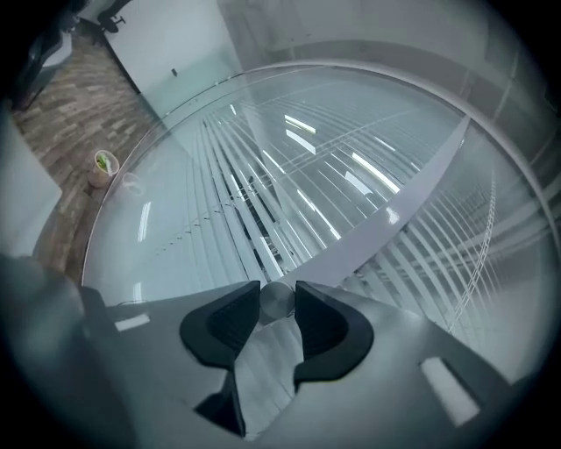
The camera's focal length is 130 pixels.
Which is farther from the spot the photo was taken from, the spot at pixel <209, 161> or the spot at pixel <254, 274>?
the spot at pixel <209, 161>
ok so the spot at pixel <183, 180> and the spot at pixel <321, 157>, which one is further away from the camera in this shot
the spot at pixel <183, 180>
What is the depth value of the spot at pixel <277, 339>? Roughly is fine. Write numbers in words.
ten centimetres
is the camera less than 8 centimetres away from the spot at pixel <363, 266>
nope
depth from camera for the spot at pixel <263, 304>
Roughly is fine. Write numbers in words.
eleven centimetres
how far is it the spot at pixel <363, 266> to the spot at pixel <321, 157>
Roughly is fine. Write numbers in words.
eighteen centimetres
